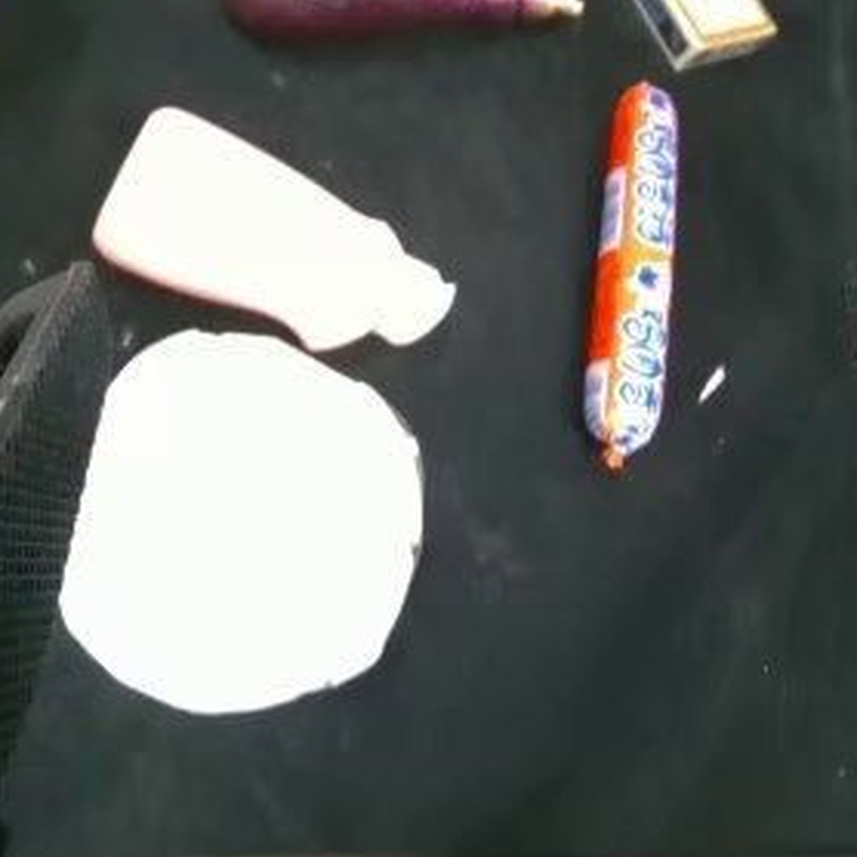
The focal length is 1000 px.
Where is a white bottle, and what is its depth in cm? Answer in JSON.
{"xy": [223, 226], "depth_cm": 30.4}
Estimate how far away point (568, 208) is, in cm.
40.7
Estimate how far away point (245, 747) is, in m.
0.271
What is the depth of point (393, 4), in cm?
37.5
